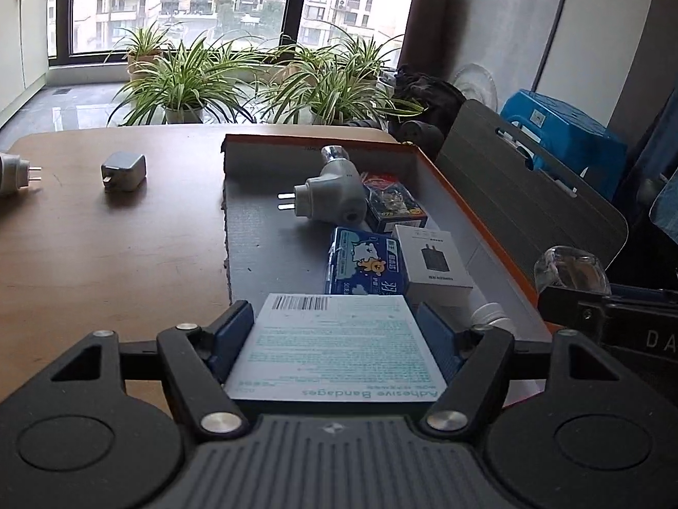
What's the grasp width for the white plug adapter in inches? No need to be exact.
2in
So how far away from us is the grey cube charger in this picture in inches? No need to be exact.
13in
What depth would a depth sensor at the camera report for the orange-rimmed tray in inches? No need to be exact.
15in
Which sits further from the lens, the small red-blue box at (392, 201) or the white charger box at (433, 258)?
the small red-blue box
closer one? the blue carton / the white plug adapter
the blue carton
